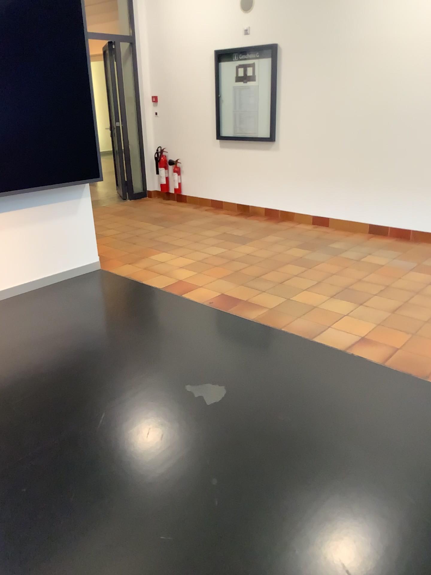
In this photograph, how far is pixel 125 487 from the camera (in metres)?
1.99

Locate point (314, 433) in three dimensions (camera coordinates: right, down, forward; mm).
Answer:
(479, 732, 2287)

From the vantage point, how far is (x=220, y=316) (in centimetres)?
356

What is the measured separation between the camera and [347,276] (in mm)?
4258

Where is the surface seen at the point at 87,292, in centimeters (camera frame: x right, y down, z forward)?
(-108, 9, 403)

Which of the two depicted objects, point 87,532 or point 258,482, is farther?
point 258,482

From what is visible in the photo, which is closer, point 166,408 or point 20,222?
point 166,408

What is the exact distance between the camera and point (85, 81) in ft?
12.5

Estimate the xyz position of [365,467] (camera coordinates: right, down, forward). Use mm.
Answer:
(659, 809, 2072)

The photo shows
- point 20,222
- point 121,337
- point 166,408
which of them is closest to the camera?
point 166,408

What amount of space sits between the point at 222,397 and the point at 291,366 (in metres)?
0.53

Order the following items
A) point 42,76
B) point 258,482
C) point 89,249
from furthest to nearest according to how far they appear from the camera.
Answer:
1. point 89,249
2. point 42,76
3. point 258,482

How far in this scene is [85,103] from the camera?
3867mm

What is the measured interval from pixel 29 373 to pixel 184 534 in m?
1.52

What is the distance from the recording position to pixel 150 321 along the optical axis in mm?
3494

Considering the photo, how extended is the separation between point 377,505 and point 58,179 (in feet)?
10.5

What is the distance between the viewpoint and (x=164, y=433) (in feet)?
7.56

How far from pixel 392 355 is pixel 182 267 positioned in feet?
7.29

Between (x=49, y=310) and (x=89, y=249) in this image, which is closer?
(x=49, y=310)

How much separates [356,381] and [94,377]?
59.7 inches

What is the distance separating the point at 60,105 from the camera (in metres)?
3.73

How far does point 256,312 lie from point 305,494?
1806 mm

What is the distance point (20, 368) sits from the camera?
2.90 meters
